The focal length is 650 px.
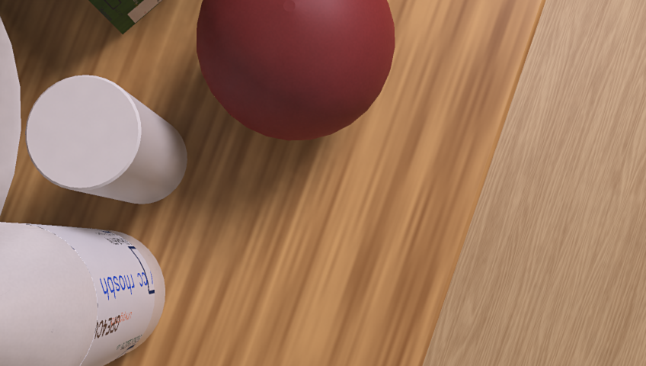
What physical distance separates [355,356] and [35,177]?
0.141 meters

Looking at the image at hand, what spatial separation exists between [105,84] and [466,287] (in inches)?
36.51

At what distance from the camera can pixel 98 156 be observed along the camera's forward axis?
0.191 meters

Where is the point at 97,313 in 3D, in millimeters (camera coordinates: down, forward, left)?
(35, 177, 61)

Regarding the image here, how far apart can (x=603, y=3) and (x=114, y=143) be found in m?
1.083

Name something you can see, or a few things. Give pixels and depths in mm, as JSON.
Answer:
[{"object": "ball", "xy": [295, 62], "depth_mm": 191}]

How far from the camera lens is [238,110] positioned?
0.209m

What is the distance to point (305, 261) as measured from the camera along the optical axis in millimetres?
248

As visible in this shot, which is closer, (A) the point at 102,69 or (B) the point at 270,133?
(B) the point at 270,133

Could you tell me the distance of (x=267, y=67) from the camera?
193 mm

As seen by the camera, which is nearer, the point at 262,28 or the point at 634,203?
the point at 262,28

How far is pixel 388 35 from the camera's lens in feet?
0.681

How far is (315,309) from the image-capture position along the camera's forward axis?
0.246 meters

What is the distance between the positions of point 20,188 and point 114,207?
3.7 cm

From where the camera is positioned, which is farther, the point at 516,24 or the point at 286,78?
the point at 516,24

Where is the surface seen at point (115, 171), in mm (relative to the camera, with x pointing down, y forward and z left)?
(-3, 190, 60)

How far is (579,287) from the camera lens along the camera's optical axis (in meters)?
1.047

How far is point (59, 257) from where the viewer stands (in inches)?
6.54
